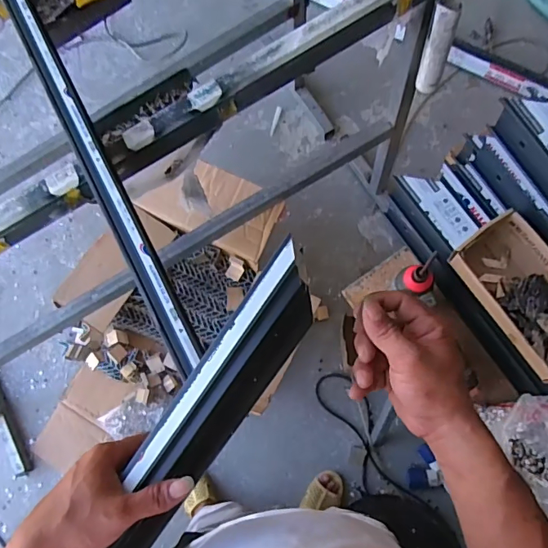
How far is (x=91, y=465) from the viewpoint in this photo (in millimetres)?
360

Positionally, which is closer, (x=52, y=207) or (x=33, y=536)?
(x=33, y=536)

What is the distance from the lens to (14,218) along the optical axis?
2.473 feet

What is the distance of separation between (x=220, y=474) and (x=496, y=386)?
2.778 feet

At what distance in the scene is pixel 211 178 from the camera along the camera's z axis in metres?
1.249

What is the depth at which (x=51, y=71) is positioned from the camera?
76.5 centimetres

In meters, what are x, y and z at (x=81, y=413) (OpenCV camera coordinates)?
(-0.595, 0.433, 1.352)

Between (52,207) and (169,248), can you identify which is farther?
(169,248)

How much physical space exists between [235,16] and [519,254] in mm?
1483

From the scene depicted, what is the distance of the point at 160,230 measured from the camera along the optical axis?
1.259 meters

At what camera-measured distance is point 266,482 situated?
122.6 cm

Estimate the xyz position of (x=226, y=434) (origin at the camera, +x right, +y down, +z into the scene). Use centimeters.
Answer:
(-4.3, 14.7, 40.2)

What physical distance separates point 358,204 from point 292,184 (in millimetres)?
375

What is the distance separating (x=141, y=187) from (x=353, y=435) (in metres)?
0.867

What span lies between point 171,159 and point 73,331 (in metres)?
0.808

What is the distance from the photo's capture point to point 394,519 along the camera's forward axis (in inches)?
46.09

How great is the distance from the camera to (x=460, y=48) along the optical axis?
1.538m

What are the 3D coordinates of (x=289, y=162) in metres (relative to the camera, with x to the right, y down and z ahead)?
(0.046, -0.342, 1.576)

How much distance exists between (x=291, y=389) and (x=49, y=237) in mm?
896

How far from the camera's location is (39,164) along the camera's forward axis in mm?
1248

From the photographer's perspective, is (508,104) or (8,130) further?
(8,130)

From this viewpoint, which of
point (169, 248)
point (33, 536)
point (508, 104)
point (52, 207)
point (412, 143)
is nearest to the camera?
point (33, 536)

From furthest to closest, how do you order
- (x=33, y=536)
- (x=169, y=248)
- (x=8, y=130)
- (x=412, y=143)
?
(x=8, y=130)
(x=412, y=143)
(x=169, y=248)
(x=33, y=536)
